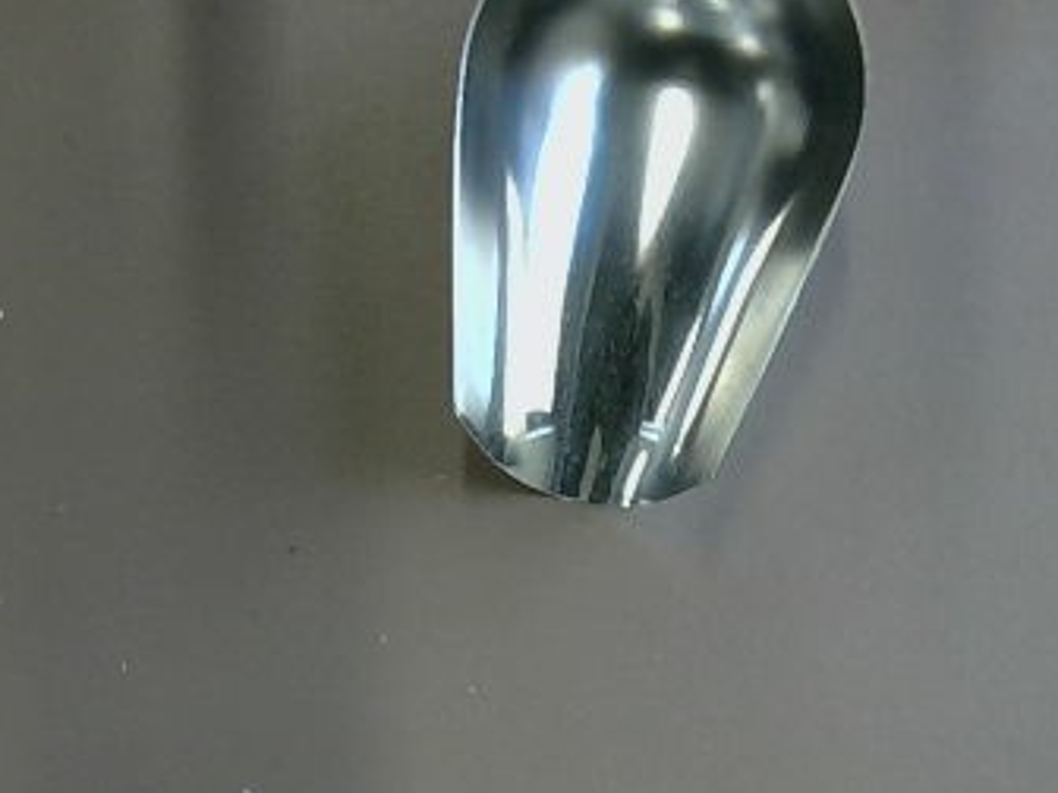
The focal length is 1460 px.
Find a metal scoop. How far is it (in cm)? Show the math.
Location: (662, 55)
Endpoints: (459, 165), (843, 186)
Size in the image = sqrt((843 - 459)**2 + (186 - 165)**2) = 385 px
Physical size ~ 9.2 cm
Depth = focal length * physical size / size in the image = 1460 * 9.2 / 385 = 34.9 cm
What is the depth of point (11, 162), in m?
0.380
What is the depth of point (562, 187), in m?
0.358
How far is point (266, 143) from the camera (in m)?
0.382
